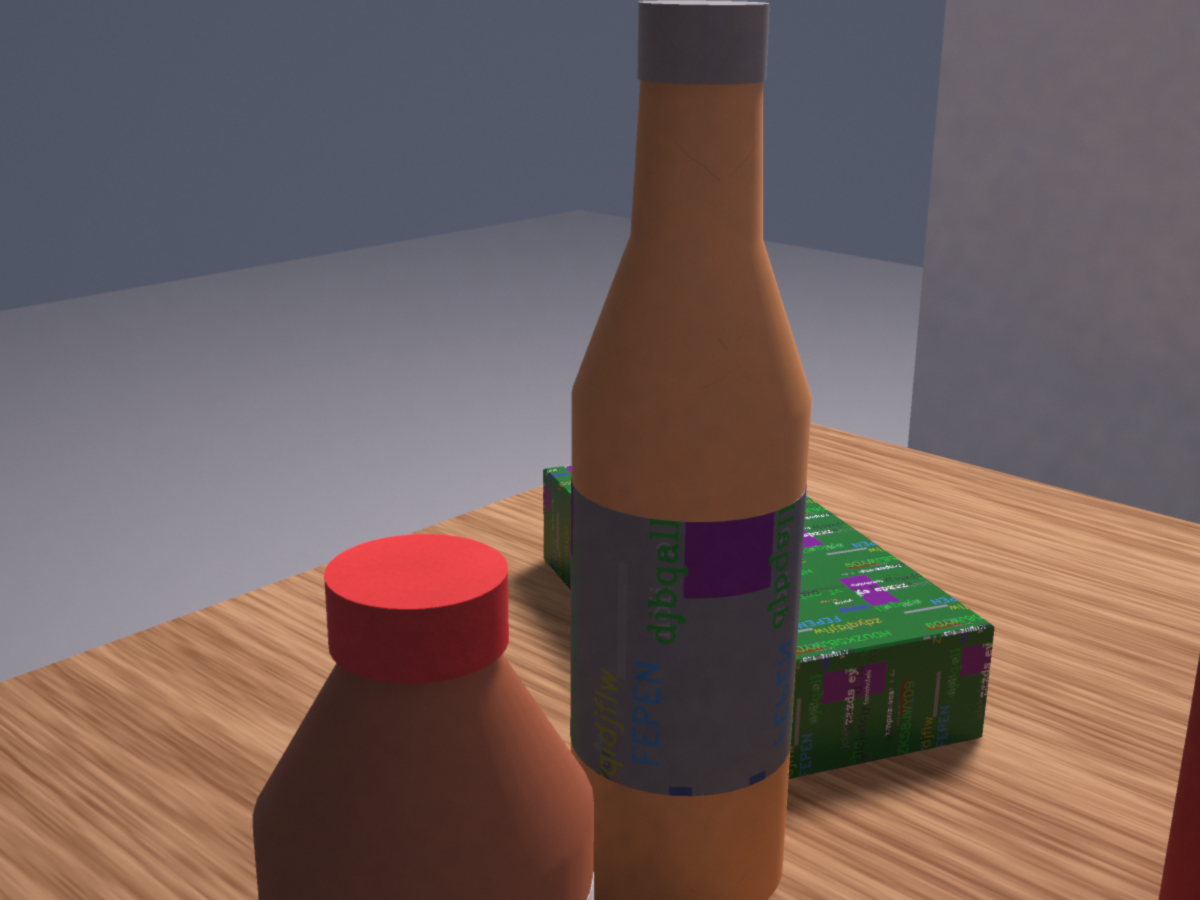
[INFO] the bottle at pixel x=690, y=490 depth value: 33.0cm
[INFO] depth excess of pixel x=200, y=616 over pixel x=813, y=711: 10.9cm
[INFO] pixel x=92, y=833 observed depth: 40.8cm
